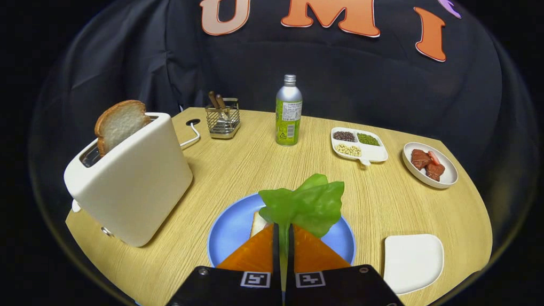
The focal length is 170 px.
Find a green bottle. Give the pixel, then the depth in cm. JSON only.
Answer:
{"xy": [289, 113], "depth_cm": 39.6}

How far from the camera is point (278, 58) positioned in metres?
0.58

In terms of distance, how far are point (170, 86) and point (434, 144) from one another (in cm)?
127.6

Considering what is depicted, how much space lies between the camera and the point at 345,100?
608 millimetres

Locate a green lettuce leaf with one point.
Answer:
(306, 204)

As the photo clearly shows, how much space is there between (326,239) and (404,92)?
2.172ft

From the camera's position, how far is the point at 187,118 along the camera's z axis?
604mm

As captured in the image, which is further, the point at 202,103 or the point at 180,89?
the point at 202,103

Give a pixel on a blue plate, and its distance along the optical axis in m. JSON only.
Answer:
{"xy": [229, 230], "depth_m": 0.230}

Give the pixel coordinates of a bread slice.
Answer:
(119, 124)

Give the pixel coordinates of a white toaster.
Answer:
(133, 182)

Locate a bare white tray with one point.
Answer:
(413, 261)

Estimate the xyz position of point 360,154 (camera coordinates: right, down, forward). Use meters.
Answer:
(0.220, 0.004, 0.400)

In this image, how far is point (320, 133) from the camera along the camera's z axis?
1.699ft

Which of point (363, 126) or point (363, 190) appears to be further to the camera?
point (363, 126)

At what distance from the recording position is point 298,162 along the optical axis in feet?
1.32

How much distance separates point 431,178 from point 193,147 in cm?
63.7

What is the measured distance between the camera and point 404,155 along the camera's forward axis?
37.6 centimetres

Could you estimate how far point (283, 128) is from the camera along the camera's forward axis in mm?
427

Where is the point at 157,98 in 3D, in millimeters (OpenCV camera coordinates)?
(-594, -318, 716)

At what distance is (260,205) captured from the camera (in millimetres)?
273

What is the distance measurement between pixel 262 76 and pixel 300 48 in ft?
0.68

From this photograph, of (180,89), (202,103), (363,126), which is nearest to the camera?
(363,126)
